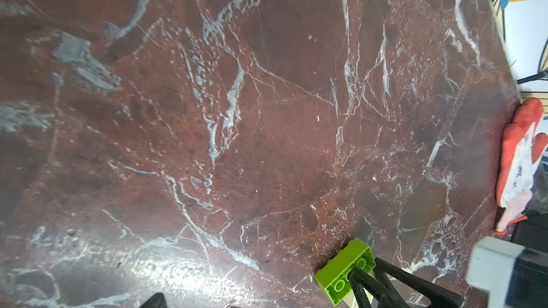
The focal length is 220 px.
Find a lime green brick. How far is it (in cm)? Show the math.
Position in the image: (355, 256)
Edges: (324, 291), (369, 248)
Apparent size = √((369 - 324)² + (291 - 248)²) = 62 px
Actual size ≈ 6.5 cm
Distance from the camera = focal length × actual size / apparent size = 220 × 6.5 / 62 = 23.1 cm
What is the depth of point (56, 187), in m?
0.129
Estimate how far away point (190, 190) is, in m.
0.162
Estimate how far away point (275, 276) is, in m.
0.216
